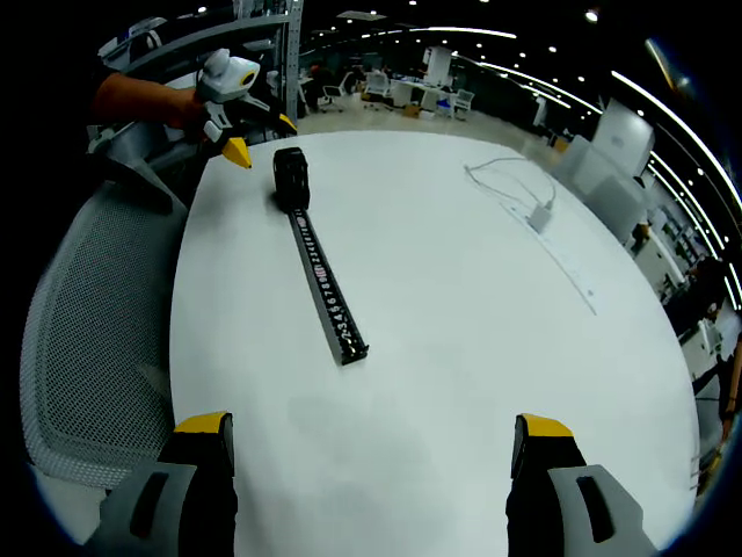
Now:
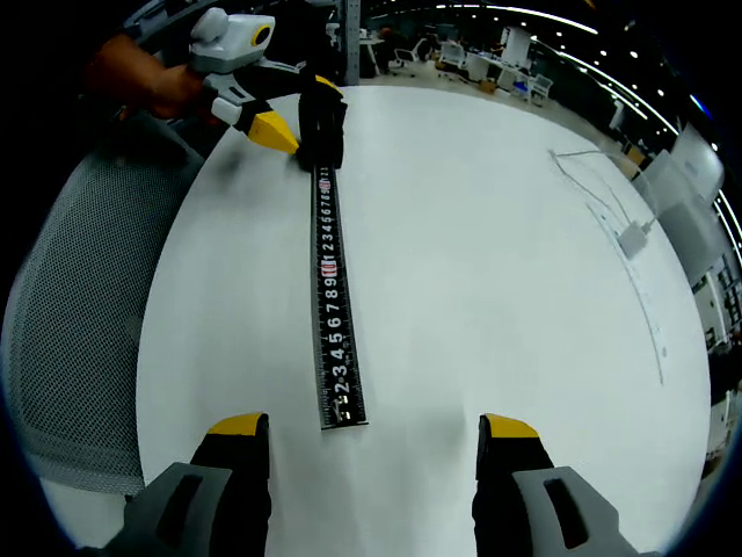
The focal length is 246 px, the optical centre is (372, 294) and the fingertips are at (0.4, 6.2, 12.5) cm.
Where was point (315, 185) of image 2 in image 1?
[295, 222]
